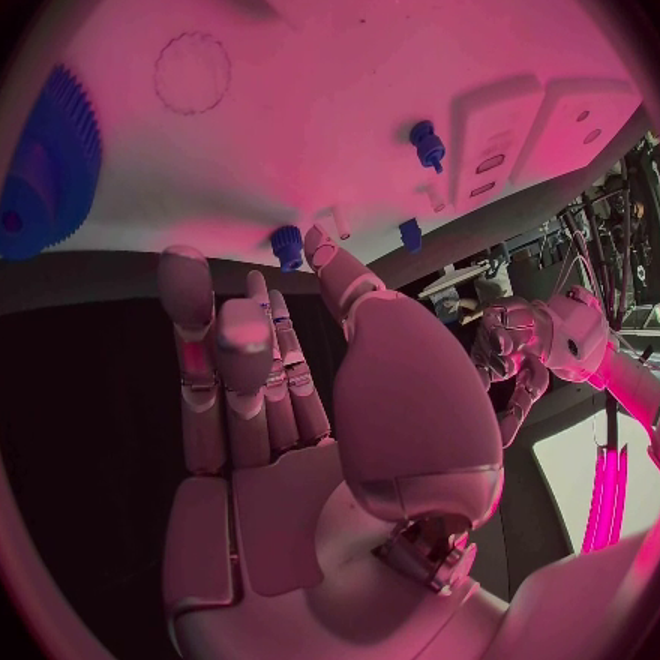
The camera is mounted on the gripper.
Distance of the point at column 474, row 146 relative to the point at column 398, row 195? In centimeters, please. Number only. 6.2
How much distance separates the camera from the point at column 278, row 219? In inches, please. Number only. 4.6
